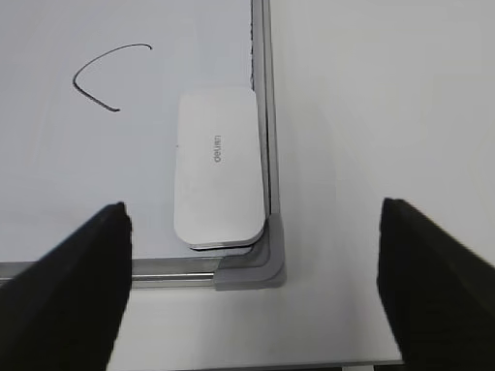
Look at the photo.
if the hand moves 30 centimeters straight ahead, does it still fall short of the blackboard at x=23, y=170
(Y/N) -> N
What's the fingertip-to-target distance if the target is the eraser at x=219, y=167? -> About 22.1 centimeters.
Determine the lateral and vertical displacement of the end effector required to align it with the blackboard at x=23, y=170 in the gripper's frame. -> The gripper should go 17.5 centimeters left and 10.7 centimeters down.
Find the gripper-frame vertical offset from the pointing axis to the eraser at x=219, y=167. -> The TCP, moving up or down in the gripper's own frame to center on the eraser at x=219, y=167, needs to go 9.0 centimeters down.
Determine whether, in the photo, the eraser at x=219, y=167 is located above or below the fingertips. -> In the photo, the eraser at x=219, y=167 is above the fingertips.
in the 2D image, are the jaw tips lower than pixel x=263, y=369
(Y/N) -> N.
